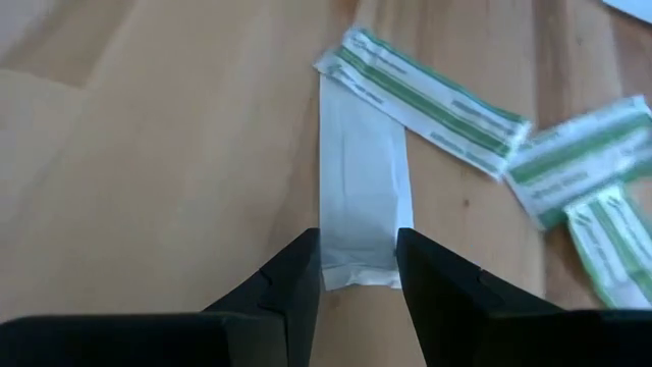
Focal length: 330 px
Q1. If I tell a helper to swap the plain white strip wrapper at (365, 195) with the pale green packet at (607, 224), in which direction would they carry the plain white strip wrapper across the image, right or left? Return JSON.
A1. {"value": "right"}

Q2. Moving a pointer leftward across the image, is the pale green packet at (607, 224) reached after the plain white strip wrapper? Return JSON.
A2. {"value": "no"}

